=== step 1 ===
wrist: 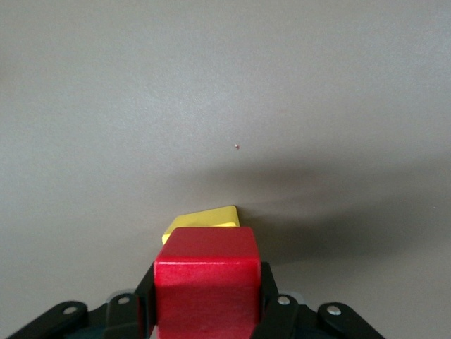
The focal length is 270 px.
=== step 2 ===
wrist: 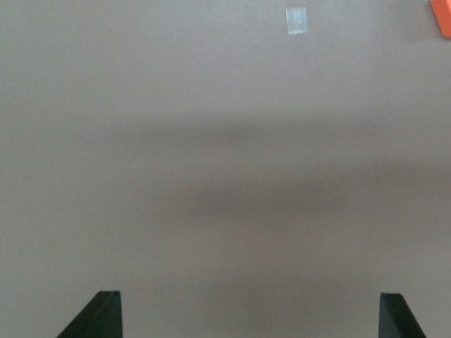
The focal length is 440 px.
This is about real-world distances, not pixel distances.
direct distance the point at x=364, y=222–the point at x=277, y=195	0.122 m
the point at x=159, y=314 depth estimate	0.639 m
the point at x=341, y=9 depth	0.495 m
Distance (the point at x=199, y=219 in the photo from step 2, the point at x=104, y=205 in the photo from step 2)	0.124 m
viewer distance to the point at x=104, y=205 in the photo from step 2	0.598 m
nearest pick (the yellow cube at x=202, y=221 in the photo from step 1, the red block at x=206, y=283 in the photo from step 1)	The red block
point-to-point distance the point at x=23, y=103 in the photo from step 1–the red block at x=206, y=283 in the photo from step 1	0.205 m
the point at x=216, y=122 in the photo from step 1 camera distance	0.211 m
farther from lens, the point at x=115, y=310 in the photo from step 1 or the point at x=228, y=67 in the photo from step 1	The point at x=228, y=67 in the photo from step 1
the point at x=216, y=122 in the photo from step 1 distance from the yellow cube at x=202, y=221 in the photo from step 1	0.076 m
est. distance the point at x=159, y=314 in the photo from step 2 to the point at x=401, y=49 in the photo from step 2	0.479 m
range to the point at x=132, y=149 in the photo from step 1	0.216 m
